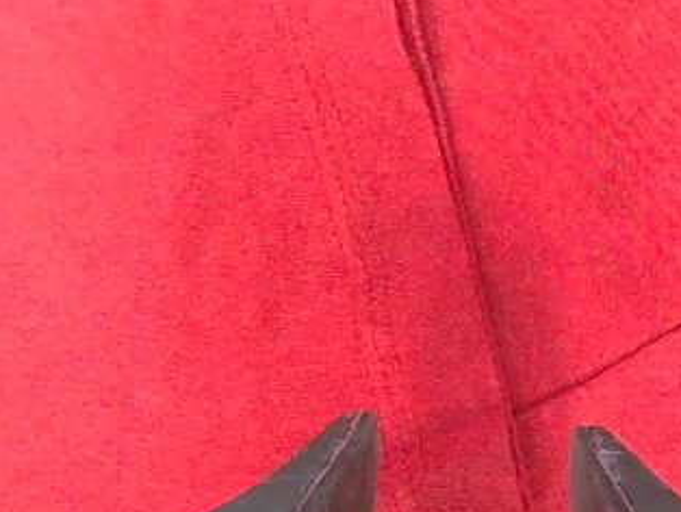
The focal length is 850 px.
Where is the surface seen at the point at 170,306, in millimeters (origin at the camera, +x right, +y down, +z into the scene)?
(-36, 11, 190)

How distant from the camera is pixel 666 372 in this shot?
161 millimetres

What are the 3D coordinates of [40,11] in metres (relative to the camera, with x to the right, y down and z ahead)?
(-0.061, -0.050, 0.196)

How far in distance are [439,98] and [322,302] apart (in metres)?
0.048

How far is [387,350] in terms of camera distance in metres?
0.176

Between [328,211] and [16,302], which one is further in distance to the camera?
[16,302]

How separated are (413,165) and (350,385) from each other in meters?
0.047

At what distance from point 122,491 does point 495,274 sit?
0.317 feet

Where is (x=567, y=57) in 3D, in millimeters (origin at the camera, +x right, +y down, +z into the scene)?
(44, -38, 164)

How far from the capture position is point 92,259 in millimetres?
195

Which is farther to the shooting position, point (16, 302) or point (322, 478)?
point (16, 302)

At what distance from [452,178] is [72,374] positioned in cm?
9.5

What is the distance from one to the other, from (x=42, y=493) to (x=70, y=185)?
7.0 centimetres

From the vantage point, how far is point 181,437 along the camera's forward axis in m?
0.190

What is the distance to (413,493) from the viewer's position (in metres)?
0.174

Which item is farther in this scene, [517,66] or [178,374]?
[178,374]

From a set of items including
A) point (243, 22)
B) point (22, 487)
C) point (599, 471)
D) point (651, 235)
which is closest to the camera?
point (599, 471)

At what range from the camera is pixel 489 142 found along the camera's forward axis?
169mm

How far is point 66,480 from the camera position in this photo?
0.655ft

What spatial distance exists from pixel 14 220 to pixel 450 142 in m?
0.097

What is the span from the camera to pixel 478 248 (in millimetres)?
171

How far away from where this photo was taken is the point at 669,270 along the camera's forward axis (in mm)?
159

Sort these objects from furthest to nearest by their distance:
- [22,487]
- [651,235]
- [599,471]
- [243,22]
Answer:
[22,487]
[243,22]
[651,235]
[599,471]
